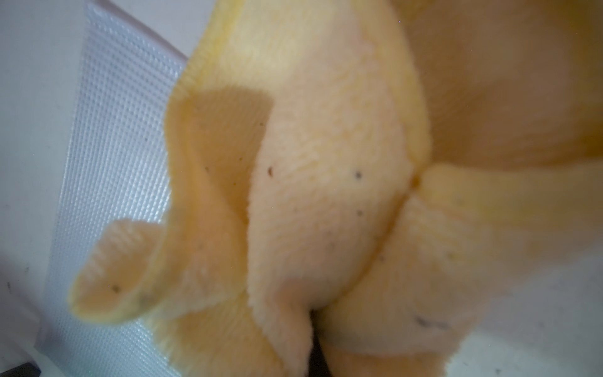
Operator: Please report the distance between the lens and the spot at (105, 73). Report lengths in centimetres.
Robot: Approximately 10.1 centimeters.
Operator: The spot at (70, 32) or the spot at (57, 326), farther from camera?
Robot: The spot at (57, 326).
Operator: Find the distance between the spot at (55, 243) and the camera. Report lengths in centimetres.
Robot: Approximately 13.6 centimeters.
Operator: Which one is more distant from the lens: the spot at (112, 364) or the spot at (437, 45)?
Robot: The spot at (112, 364).
Operator: distance camera the spot at (90, 172)
Report lengths in centimetres.
Robot: Approximately 11.7 centimeters.
Operator: Please estimate how far the spot at (57, 326) lies from the spot at (105, 73). Report lengths in centimetres.
Robot: Approximately 17.9 centimeters.
